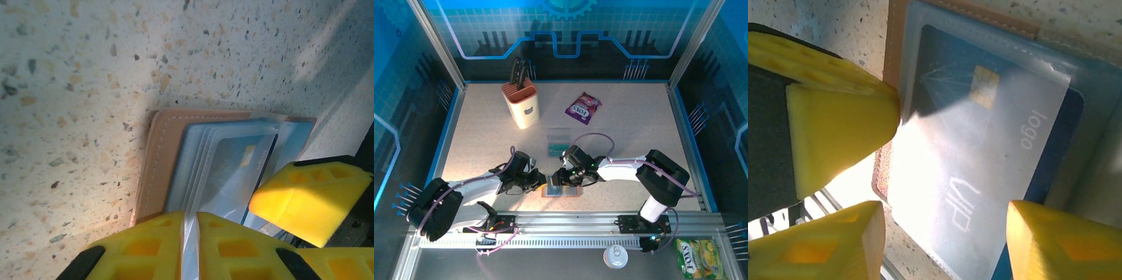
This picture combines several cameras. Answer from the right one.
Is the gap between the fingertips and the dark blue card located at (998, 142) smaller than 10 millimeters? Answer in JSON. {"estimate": false}
